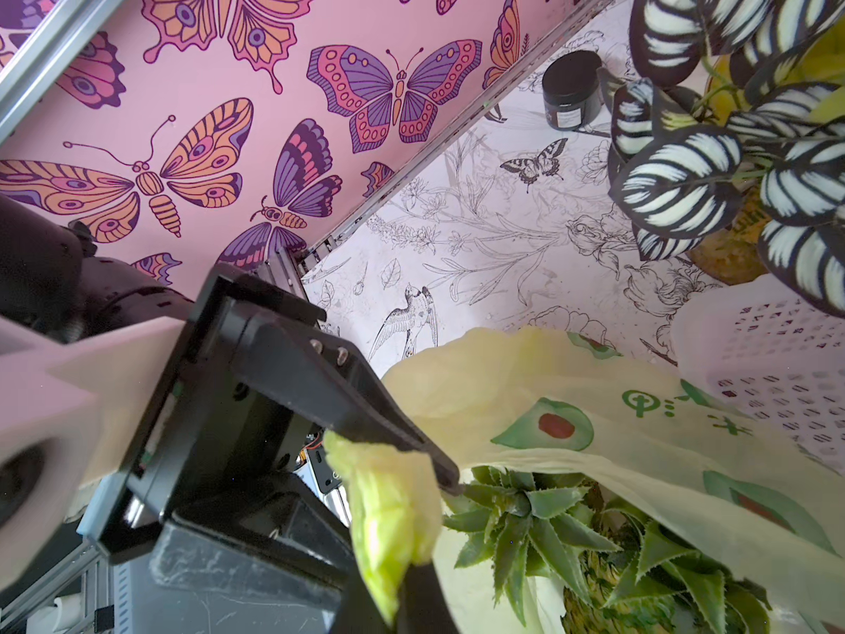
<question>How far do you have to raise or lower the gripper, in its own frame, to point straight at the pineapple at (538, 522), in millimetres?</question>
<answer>104 millimetres down</answer>
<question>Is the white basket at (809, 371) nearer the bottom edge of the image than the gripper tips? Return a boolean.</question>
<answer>False</answer>
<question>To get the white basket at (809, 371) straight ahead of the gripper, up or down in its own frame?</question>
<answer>Down</answer>
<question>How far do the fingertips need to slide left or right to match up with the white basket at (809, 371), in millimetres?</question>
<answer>362 millimetres right</answer>
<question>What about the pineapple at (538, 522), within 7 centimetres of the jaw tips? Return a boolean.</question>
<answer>False</answer>
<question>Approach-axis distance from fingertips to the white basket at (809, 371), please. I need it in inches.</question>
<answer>7.7 inches</answer>
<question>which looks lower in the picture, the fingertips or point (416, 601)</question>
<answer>Point (416, 601)</answer>
